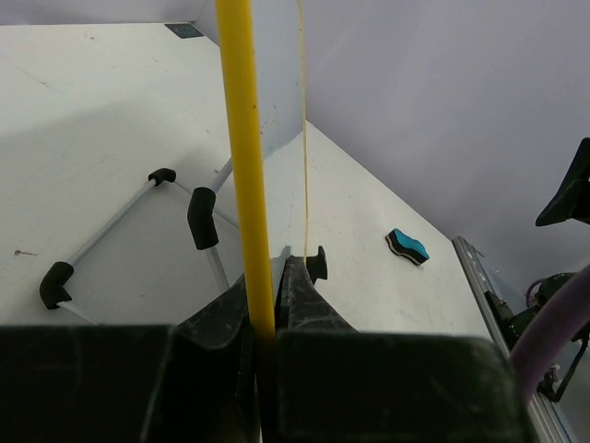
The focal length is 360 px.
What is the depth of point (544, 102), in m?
0.686
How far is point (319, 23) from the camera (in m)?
0.678
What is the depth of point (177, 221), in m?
0.277
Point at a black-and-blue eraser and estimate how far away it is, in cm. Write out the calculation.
Position in the image: (407, 246)
Edges: (386, 235), (427, 259)
Size in pixels = sqrt((427 - 386)**2 + (259 - 235)**2) = 48 px
Physical size ~ 7.5 cm
Distance = focal length * physical size / size in pixels = 360 * 7.5 / 48 = 56.2 cm
